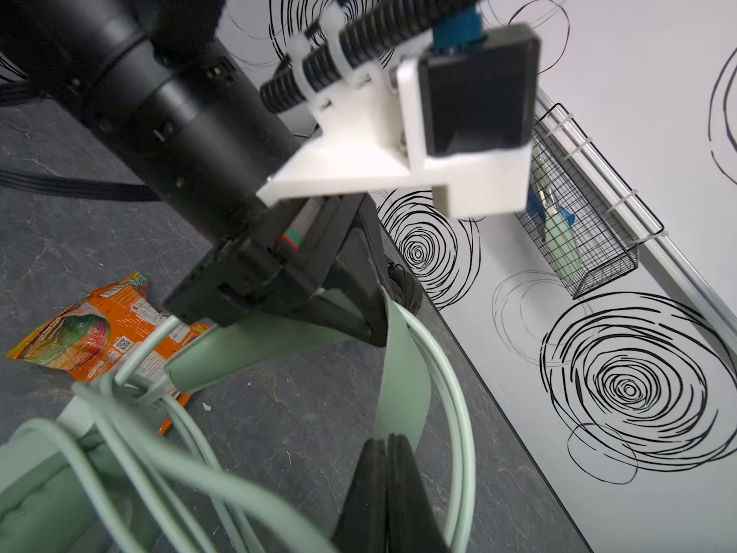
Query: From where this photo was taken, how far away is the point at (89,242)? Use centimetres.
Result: The point at (89,242) sits about 39.6cm away.
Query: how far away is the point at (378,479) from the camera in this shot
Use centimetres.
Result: About 7.4cm from the camera.
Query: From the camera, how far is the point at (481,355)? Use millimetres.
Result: 740mm.
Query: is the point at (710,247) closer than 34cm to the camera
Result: no
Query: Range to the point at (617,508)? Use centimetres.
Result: About 60.8cm.
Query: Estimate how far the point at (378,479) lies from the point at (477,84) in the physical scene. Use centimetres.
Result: That's roughly 9.6cm.
